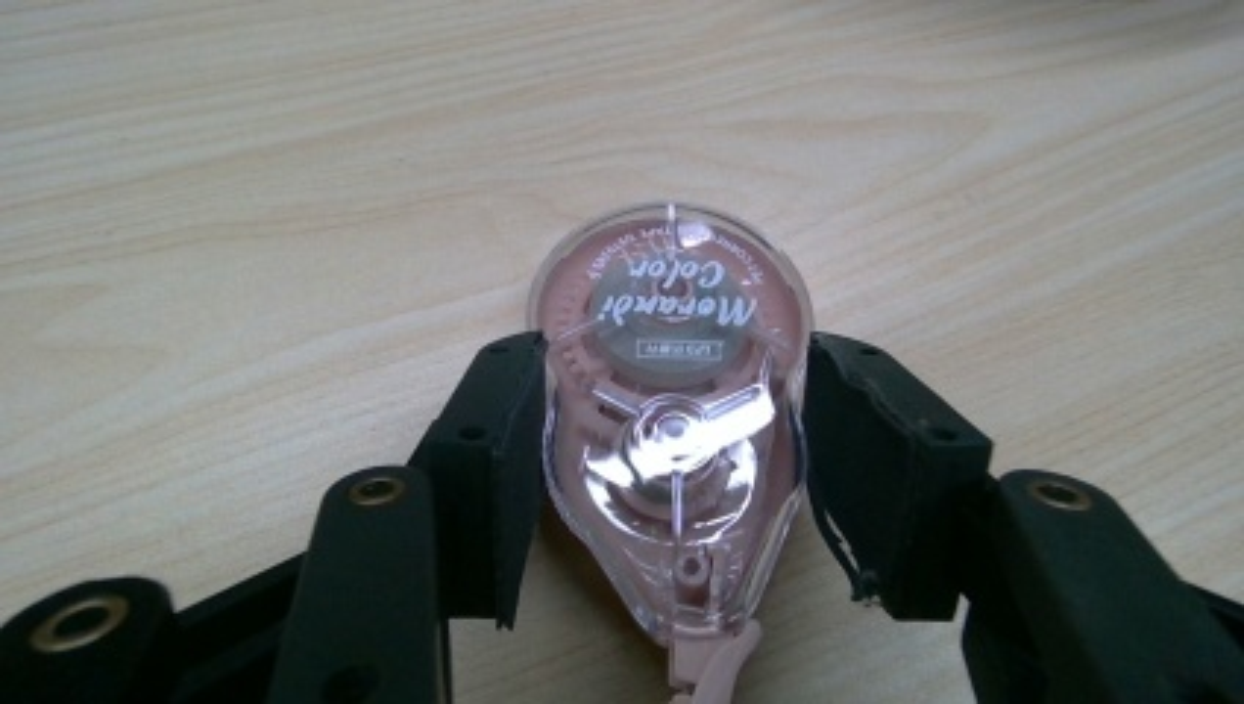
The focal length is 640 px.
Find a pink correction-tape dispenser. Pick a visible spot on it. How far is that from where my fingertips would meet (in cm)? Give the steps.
Where the fingertips would meet: pixel (676, 394), depth ~ 11.4 cm
Pink correction-tape dispenser: pixel (667, 312), depth ~ 9.9 cm
Ahead = object depth - fingertip depth = 9.9 - 11.4 = -1.5 cm
Right of the fingertips ~ -0.3 cm
Down from the fingertips ~ -1.4 cm
Distance = sqrt(ahead**2 + right**2 + down**2) = sqrt((-1.5)**2 + (-0.3)**2 + (-1.4)**2) = 2.1 cm
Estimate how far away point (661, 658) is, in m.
0.094
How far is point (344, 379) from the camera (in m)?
0.122
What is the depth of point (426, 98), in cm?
16.4
